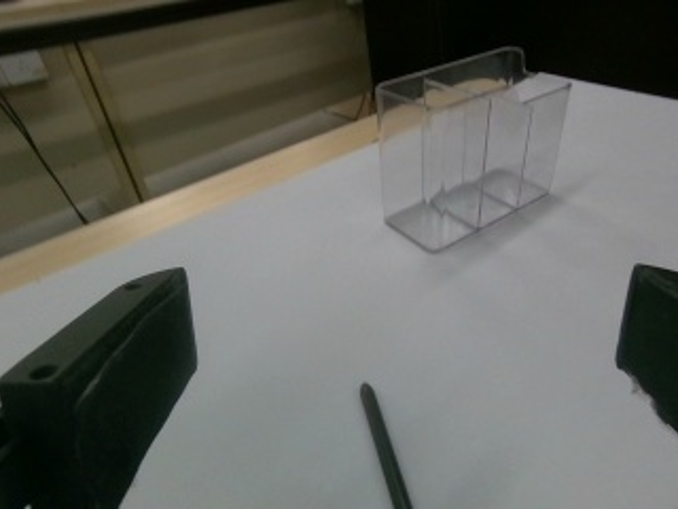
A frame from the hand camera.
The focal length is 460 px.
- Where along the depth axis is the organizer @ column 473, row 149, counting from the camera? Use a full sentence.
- The photo places the organizer @ column 473, row 149 at a depth of 278mm.
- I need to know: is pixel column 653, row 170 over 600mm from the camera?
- no
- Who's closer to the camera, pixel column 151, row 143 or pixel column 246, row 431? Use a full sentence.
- Weighing pixel column 151, row 143 against pixel column 246, row 431 for camera distance, the nearer is pixel column 246, row 431.
